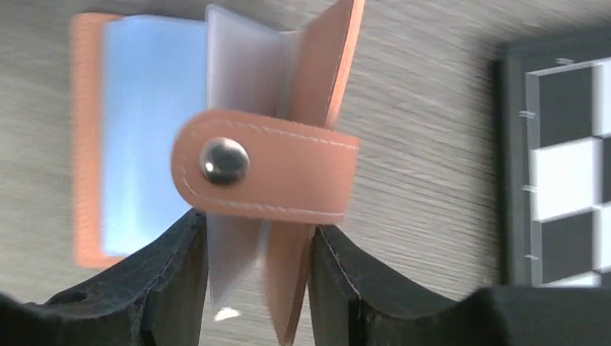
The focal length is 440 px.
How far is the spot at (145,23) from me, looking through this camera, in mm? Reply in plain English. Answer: The depth of the spot at (145,23) is 171 millimeters.
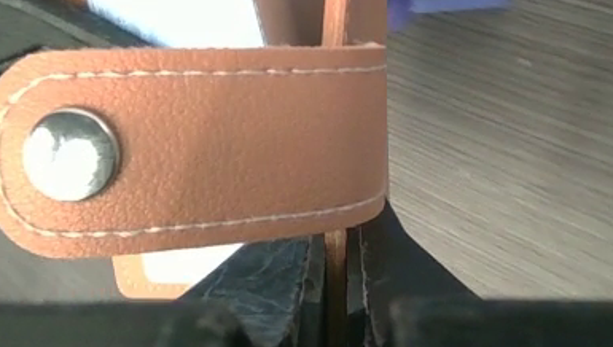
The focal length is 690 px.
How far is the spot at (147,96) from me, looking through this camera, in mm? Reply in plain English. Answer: The depth of the spot at (147,96) is 76 millimeters.
